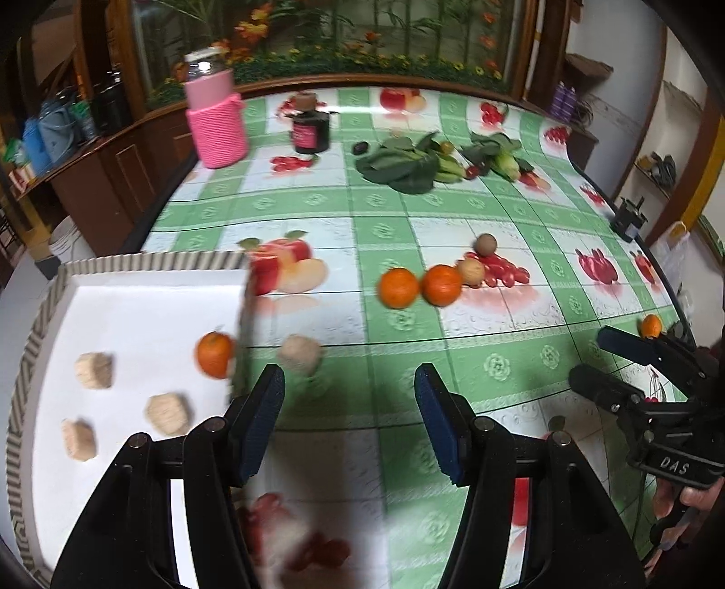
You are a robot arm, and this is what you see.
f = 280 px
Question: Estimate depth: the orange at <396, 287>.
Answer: 198 millimetres

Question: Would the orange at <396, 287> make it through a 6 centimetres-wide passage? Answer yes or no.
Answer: Yes

